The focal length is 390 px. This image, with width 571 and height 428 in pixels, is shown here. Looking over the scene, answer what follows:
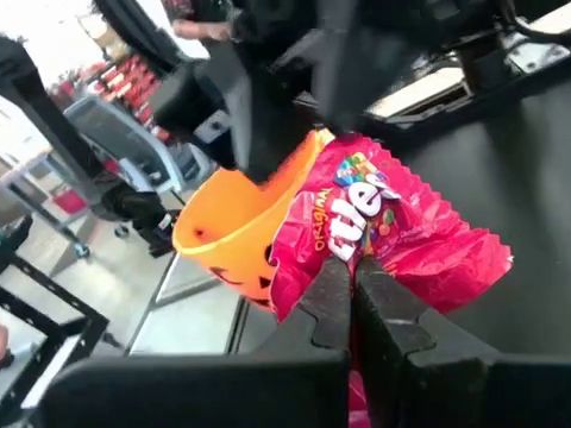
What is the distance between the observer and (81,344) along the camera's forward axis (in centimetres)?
205.9

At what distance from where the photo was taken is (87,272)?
135.84 inches

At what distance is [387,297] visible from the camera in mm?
78

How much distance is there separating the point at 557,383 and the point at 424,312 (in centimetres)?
3.7

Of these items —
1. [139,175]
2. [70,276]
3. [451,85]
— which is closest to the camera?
[451,85]

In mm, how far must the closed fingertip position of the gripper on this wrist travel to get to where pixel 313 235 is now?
16

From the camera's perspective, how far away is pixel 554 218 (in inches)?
12.17

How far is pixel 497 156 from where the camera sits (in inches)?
15.80

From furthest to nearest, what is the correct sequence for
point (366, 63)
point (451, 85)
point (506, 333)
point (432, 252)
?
point (451, 85)
point (506, 333)
point (366, 63)
point (432, 252)

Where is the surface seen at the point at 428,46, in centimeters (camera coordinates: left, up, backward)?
(-5.9, 6.9, -15.5)

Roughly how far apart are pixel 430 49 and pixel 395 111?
45.7 cm

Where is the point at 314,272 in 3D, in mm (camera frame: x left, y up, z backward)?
(-9, -17, -114)

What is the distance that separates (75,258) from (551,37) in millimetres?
4190

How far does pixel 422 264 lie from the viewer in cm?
10.6

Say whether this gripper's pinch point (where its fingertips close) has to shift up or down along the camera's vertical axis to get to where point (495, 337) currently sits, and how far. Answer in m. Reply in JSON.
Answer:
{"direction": "down", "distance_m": 0.072}

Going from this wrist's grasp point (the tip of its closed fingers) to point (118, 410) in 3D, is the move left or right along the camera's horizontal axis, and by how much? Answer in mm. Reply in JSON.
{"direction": "left", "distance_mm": 34}

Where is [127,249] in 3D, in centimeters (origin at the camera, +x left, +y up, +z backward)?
(131.2, -29.3, -334.3)

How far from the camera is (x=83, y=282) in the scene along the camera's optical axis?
3.32m

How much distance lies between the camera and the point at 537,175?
0.35 meters

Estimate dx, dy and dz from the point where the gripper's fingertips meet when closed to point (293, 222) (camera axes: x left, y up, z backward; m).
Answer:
(0.016, 0.015, -0.010)

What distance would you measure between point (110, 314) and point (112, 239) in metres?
1.32

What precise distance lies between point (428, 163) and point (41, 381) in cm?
224.5

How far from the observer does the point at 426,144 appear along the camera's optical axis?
19.53 inches

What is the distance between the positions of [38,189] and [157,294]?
7.285ft

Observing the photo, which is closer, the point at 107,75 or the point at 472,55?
the point at 472,55

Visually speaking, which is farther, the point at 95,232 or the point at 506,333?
the point at 95,232

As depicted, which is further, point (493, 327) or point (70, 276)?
point (70, 276)
